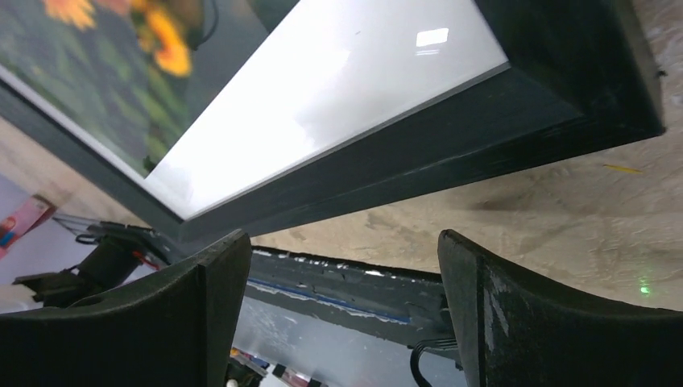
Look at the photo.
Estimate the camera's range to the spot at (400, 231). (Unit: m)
About 0.192 m.
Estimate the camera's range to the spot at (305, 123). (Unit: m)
About 0.156 m.
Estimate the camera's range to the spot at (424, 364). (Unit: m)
About 0.326 m.
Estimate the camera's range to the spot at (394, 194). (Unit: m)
About 0.152 m.
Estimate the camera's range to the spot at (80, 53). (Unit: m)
About 0.192 m.
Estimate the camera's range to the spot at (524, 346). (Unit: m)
About 0.078 m.
